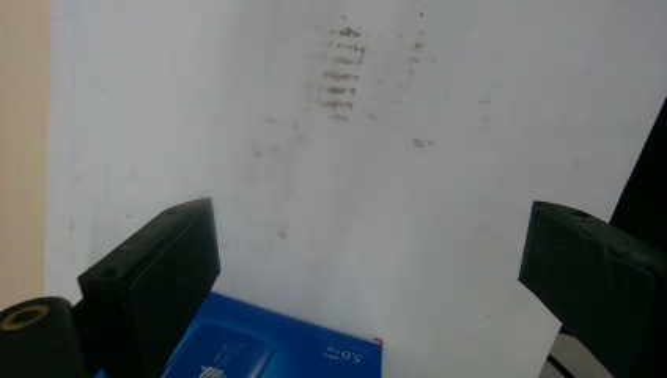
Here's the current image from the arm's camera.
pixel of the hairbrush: No hairbrush in view
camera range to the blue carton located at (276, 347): 28.4 cm
